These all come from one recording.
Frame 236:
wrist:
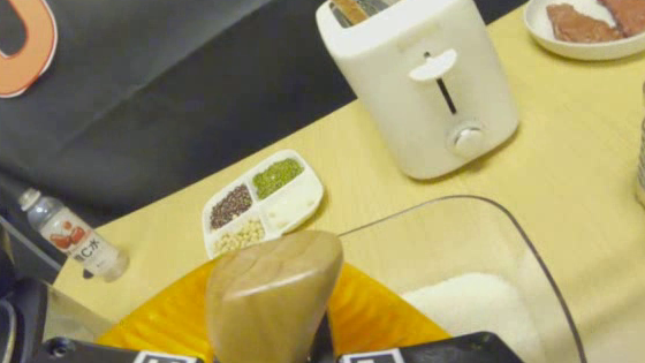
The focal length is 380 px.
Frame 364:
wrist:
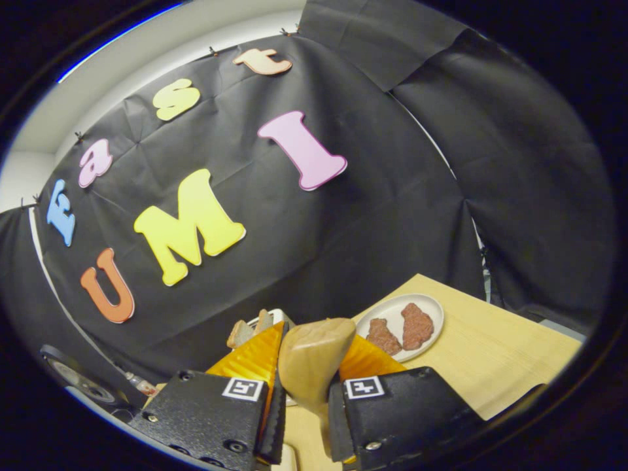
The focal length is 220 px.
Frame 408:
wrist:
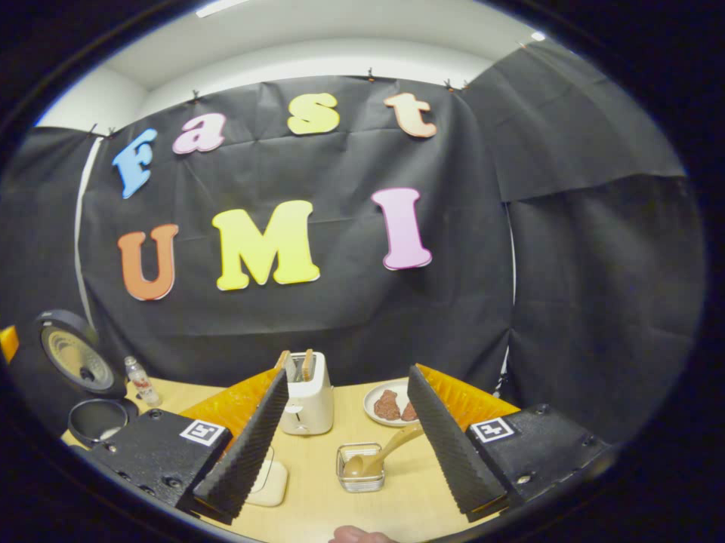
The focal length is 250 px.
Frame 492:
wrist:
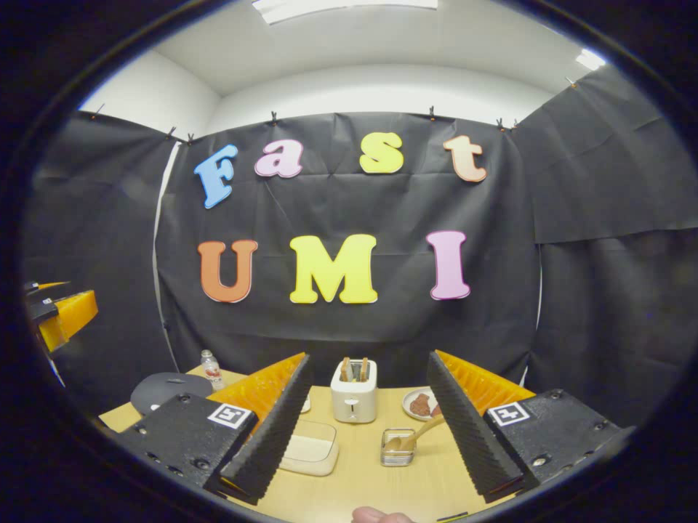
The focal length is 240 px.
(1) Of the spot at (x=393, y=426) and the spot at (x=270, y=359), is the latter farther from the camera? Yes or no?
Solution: yes
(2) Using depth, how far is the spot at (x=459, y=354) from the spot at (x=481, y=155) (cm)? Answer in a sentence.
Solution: The distance of the spot at (x=459, y=354) from the spot at (x=481, y=155) is about 109.7 centimeters.
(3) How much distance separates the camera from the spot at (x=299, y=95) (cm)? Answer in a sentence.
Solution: The camera sees the spot at (x=299, y=95) at a depth of 112.8 centimeters.
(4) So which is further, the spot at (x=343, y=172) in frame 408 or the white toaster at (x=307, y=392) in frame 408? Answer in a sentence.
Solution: Ranking the spot at (x=343, y=172) in frame 408 and the white toaster at (x=307, y=392) in frame 408 by depth, the farther comes out as the spot at (x=343, y=172) in frame 408.
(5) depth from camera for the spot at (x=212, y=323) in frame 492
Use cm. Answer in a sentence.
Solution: From the lens, the spot at (x=212, y=323) in frame 492 is about 95.9 centimeters away.
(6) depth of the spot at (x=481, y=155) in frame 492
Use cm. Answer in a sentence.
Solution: The spot at (x=481, y=155) in frame 492 is at a depth of 94.3 centimeters.
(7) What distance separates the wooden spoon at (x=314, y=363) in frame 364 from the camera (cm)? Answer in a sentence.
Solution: From the look of it, the wooden spoon at (x=314, y=363) in frame 364 is 6.9 centimeters from the camera.
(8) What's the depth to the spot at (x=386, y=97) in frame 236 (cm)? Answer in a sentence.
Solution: From where the picture was taken, the spot at (x=386, y=97) in frame 236 is about 29.3 centimeters away.
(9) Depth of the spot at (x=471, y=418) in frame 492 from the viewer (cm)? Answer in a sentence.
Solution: Measured from the camera, the spot at (x=471, y=418) in frame 492 is 6.2 centimeters away.
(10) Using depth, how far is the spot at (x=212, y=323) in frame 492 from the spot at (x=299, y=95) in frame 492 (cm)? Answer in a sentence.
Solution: The straight-line distance between the spot at (x=212, y=323) in frame 492 and the spot at (x=299, y=95) in frame 492 is 159.1 centimeters.
